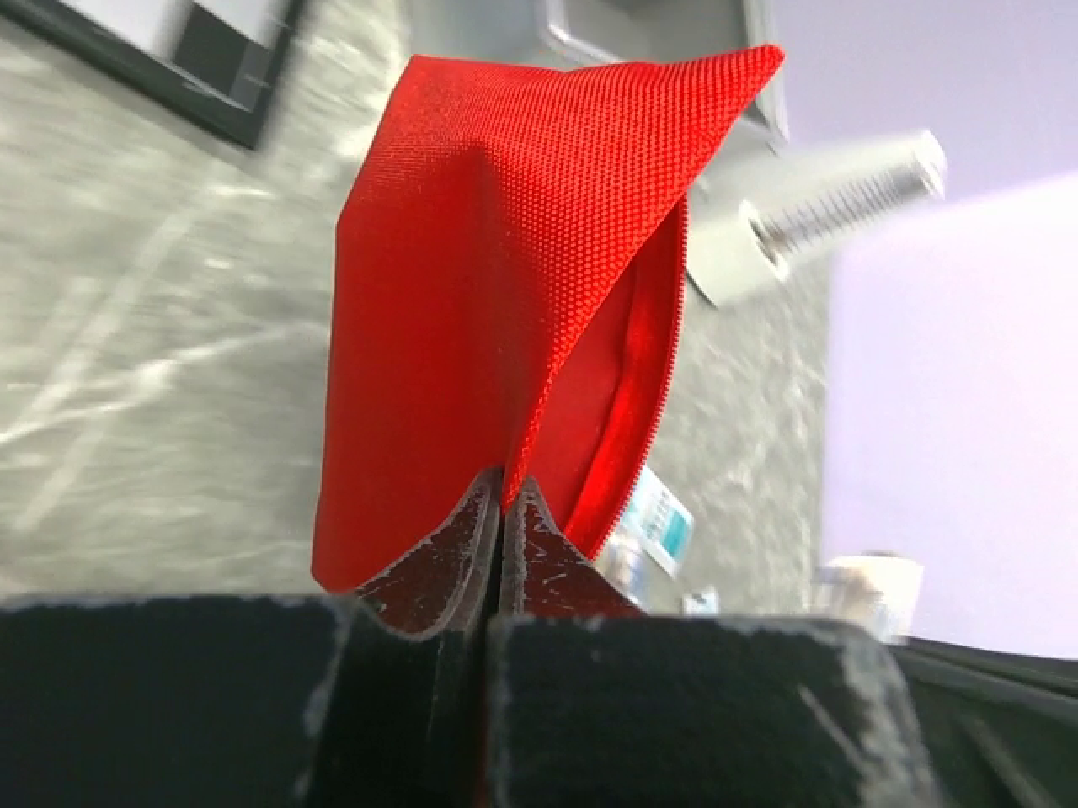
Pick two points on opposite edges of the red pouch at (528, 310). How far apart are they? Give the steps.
True size ≈ 9.4 cm
Edges: (335, 245), (673, 360)
Size in pixels = √((673 − 335)² + (360 − 245)²) = 357 px
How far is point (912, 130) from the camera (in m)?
0.70
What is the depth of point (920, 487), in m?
0.74
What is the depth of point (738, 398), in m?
0.65
